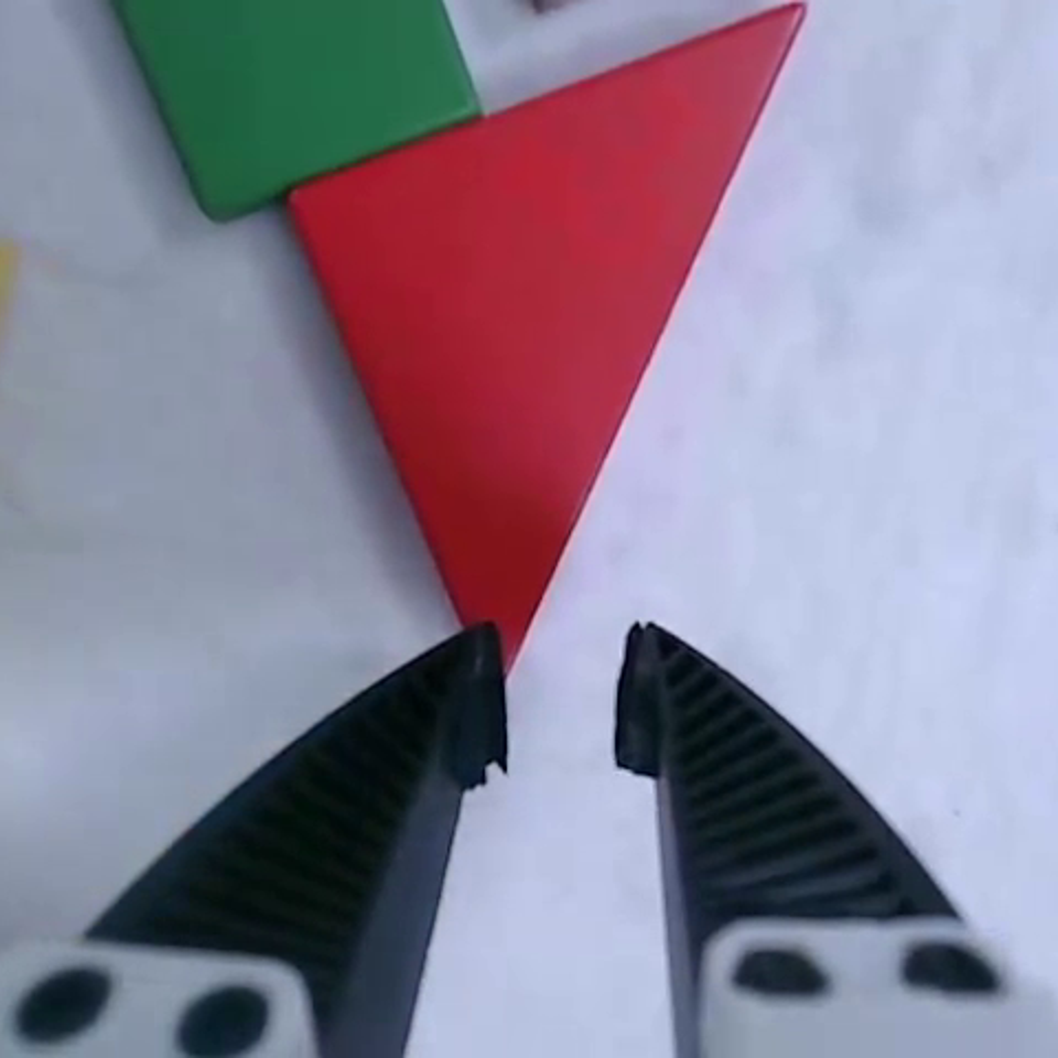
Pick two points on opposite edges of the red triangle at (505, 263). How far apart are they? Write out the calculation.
Actual span ≈ 4.5 cm
Endpoints: (321, 180), (660, 334)
Apparent span = sqrt((660 - 321)^2 + (334 - 180)^2) = 372 px
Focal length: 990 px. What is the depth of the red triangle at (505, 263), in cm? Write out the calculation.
Depth = focal length * actual span / apparent span = 990 * 4.5 / 372 = 12.0 cm
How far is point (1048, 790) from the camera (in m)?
0.150
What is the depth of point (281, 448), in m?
0.127
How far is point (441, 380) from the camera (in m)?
0.125
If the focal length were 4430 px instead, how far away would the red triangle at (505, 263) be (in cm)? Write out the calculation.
Depth = focal length * actual span / apparent span = 4430 * 4.5 / 372 = 53.6 cm
